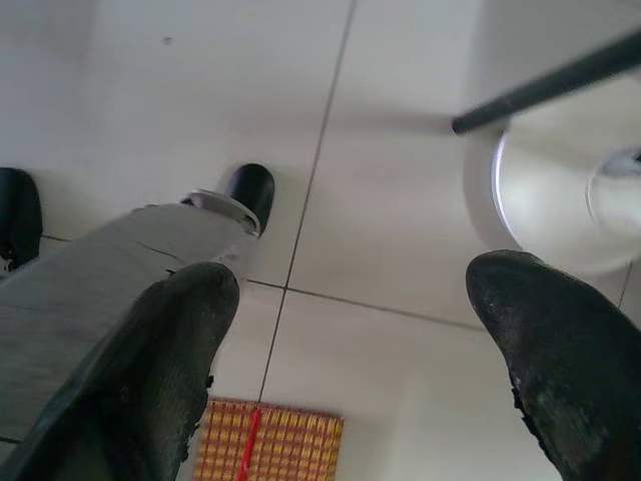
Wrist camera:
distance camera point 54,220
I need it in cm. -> 57.1
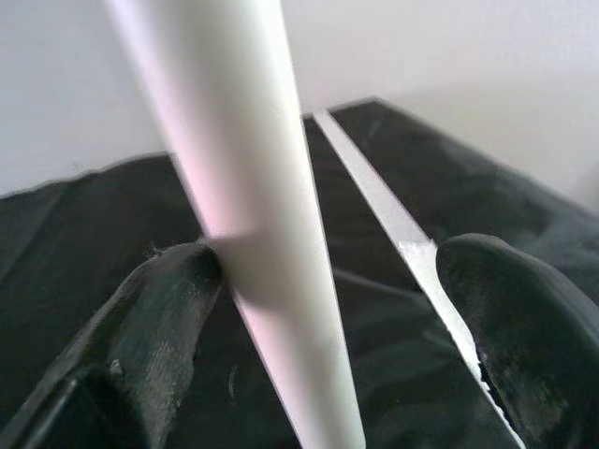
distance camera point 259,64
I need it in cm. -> 6.8
